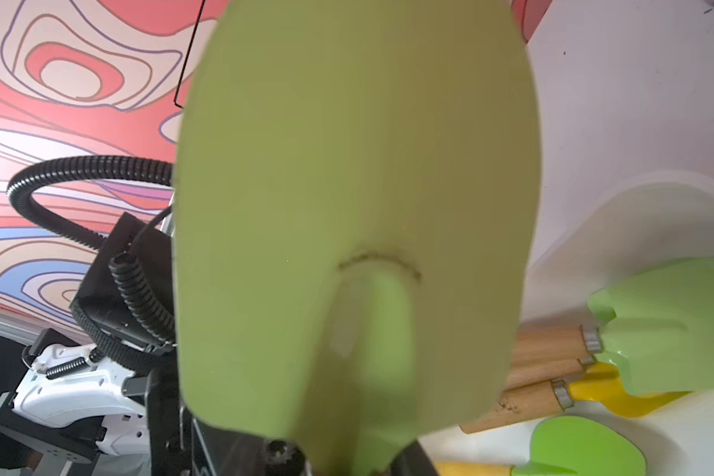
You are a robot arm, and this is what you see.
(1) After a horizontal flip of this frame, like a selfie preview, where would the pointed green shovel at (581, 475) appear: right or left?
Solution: Left.
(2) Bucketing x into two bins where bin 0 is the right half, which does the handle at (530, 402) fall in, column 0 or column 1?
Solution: Column 0.
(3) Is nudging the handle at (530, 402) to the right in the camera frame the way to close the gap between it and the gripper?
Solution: No.
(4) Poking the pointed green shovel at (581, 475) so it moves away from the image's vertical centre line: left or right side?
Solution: Left.
